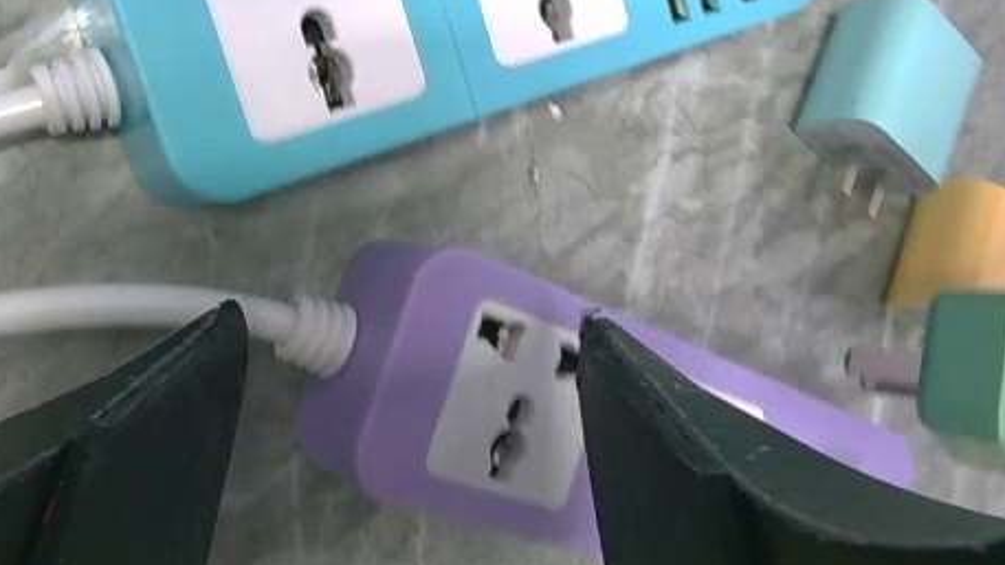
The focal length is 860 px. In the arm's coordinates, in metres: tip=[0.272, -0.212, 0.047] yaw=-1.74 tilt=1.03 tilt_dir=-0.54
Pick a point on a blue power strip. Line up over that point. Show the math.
Blue power strip: at (293, 27)
Spot straight below the gripper: (398, 330)
Offset right in the picture ≈ -0.021 m
Offset up in the picture ≈ 0.050 m
Picture right, in the arm's axes = (cos(yaw), sin(yaw)) = (cos(-1.74), sin(-1.74)) = (-0.168, -0.986)
Picture up, in the arm's axes = (-sin(yaw), cos(yaw)) = (0.986, -0.168)
Move = offset right · picture right + offset up · picture up = -0.021 · (-0.168, -0.986) + 0.050 · (0.986, -0.168) = (0.053, 0.012) m
Goal = tip + move = (0.272, -0.212) + (0.053, 0.012) = (0.325, -0.200) m
Length of the move = √(0.053² + 0.012²) = 0.054 m
Lined up before the move (within 0.02 m)? 0.054 ≥ 0.02, so no
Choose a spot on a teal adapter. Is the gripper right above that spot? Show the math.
Teal adapter: at (893, 80)
Spot straight below the gripper: (398, 330)
Offset right in the picture ≈ 0.146 m
Offset up in the picture ≈ 0.061 m
Picture right, in the arm's axes = (cos(yaw), sin(yaw)) = (cos(-1.74), sin(-1.74)) = (-0.168, -0.986)
Picture up, in the arm's axes = (-sin(yaw), cos(yaw)) = (0.986, -0.168)
Move = offset right · picture right + offset up · picture up = 0.146 · (-0.168, -0.986) + 0.061 · (0.986, -0.168) = (0.036, -0.154) m
Goal = tip + move = (0.272, -0.212) + (0.036, -0.154) = (0.308, -0.366) m
Length of the move = √(0.036² + (-0.154)²) = 0.158 m
Lined up (within 0.02 m)? 0.158 ≥ 0.02, so no
